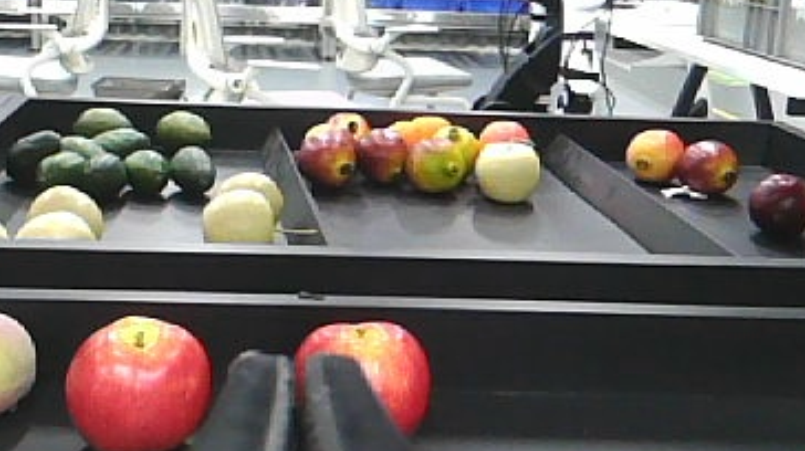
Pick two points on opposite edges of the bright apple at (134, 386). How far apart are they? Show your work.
True span ≈ 9.7 cm
Endpoints: (65, 386), (211, 386)
Span in pixels = 211 − 65 = 146 px
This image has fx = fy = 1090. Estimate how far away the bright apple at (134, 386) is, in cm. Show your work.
Depth = focal length × true span ÷ span in pixels = 1090 × 9.7 ÷ 146 = 72.4 cm
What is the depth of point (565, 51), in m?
2.34
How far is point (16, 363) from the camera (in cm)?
79.0
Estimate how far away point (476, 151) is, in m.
1.47
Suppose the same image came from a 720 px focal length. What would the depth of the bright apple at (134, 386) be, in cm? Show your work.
Depth = focal length × true span ÷ span in pixels = 720 × 9.7 ÷ 146 = 47.8 cm
